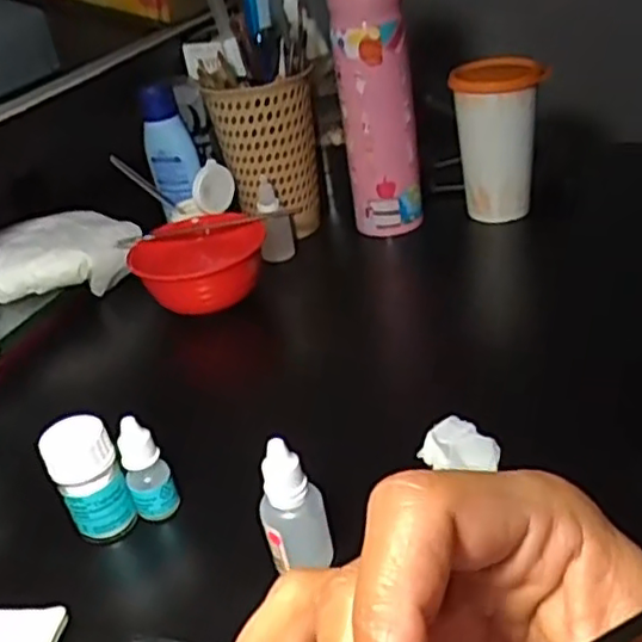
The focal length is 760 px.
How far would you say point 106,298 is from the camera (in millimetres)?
678

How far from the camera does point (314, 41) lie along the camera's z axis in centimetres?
71.1

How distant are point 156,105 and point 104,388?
10.05 inches

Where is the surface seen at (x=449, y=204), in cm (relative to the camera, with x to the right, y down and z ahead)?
(12.0, -10.8, 71.2)

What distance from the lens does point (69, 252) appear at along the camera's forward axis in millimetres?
619

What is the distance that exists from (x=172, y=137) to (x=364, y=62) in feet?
0.594

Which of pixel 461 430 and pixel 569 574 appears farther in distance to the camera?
pixel 461 430

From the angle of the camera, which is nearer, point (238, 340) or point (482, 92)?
point (482, 92)

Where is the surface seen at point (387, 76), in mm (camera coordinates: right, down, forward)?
(52, -190, 604)

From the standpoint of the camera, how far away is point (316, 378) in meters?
0.788

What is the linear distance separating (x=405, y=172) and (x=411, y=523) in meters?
0.534

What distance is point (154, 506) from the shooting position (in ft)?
1.380

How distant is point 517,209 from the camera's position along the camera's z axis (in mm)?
669

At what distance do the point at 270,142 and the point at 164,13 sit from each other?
0.529 ft

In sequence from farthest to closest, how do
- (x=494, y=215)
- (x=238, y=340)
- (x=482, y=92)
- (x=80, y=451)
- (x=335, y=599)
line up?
1. (x=238, y=340)
2. (x=494, y=215)
3. (x=482, y=92)
4. (x=80, y=451)
5. (x=335, y=599)

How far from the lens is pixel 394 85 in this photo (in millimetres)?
612

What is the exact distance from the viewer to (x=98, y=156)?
27.61 inches

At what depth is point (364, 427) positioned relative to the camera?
2.669 ft

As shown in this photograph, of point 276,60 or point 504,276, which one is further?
point 504,276

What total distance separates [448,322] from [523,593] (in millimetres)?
581

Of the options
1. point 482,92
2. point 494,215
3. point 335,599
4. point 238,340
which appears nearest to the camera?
point 335,599

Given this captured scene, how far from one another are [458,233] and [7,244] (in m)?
0.383

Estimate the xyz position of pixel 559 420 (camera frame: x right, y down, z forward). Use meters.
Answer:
(0.261, 0.109, 0.820)
